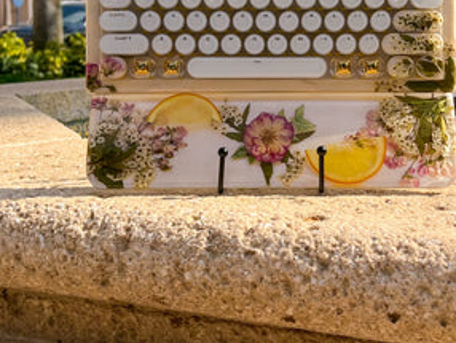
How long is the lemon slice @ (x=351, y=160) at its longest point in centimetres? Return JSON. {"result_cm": 6.1}
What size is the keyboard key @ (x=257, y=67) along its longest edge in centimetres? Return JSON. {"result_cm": 11.5}
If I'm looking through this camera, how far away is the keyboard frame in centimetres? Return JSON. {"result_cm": 94.8}
